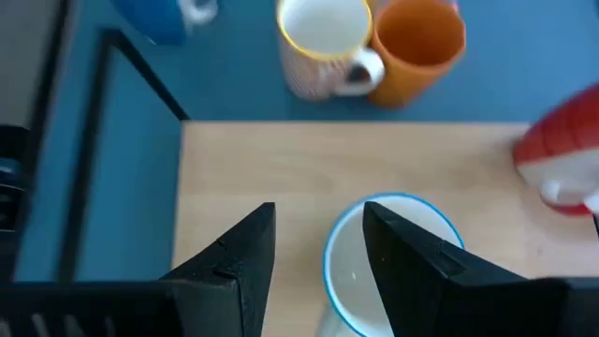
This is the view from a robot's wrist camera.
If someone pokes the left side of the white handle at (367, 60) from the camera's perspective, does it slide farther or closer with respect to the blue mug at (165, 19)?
farther
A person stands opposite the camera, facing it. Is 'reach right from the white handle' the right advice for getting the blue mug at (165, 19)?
yes
